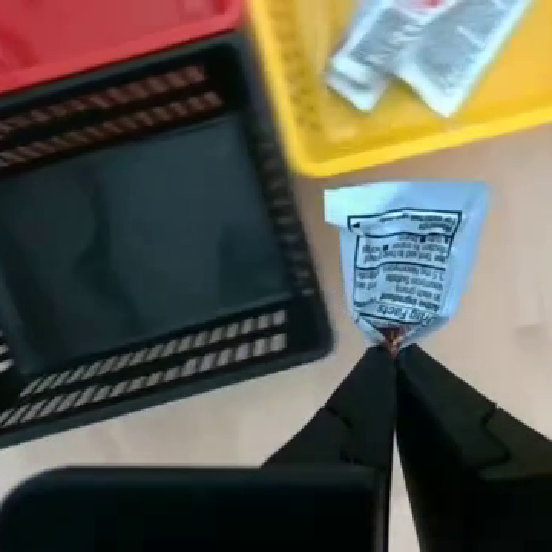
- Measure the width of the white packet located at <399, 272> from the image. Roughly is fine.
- Something like 3 cm.
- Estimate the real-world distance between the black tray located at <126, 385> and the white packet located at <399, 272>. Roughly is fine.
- About 13 cm.
